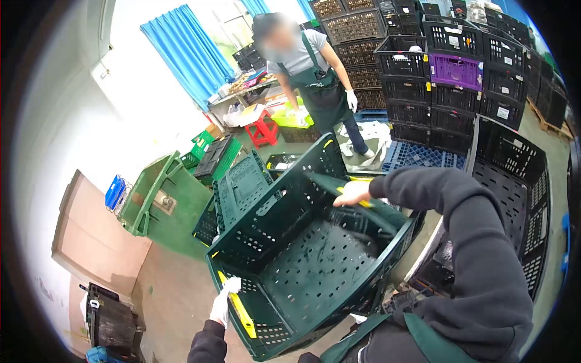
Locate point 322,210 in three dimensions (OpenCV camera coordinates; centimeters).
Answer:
(9.5, 11.5, 75.9)

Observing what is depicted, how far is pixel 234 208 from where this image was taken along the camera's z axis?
964 millimetres

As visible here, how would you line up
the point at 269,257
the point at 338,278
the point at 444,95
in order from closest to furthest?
1. the point at 338,278
2. the point at 269,257
3. the point at 444,95

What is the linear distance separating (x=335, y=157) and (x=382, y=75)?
2.859 ft

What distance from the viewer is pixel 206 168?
5.579 ft

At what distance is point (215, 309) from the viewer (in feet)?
1.145

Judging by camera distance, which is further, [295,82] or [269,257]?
[295,82]

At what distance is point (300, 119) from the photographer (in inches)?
49.90

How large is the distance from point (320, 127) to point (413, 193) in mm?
1236

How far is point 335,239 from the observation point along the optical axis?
2.207ft

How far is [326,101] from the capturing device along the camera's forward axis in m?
1.189

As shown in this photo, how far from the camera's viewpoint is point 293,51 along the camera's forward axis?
35.75 inches

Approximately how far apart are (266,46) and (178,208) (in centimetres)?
132.0

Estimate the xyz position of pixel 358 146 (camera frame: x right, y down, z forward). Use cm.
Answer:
(51.6, -31.7, 154.3)

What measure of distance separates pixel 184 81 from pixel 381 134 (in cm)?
298.2

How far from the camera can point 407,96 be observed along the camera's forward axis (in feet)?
3.477

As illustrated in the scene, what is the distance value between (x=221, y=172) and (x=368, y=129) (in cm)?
158.9

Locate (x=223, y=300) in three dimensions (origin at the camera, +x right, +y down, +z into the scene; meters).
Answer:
(-0.196, 0.304, 0.379)

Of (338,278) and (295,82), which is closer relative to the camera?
(338,278)

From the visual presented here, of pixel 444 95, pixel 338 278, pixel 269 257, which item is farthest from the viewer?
pixel 444 95

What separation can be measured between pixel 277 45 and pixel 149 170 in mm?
1685

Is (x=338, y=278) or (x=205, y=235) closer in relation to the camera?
(x=338, y=278)

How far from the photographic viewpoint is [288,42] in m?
0.904
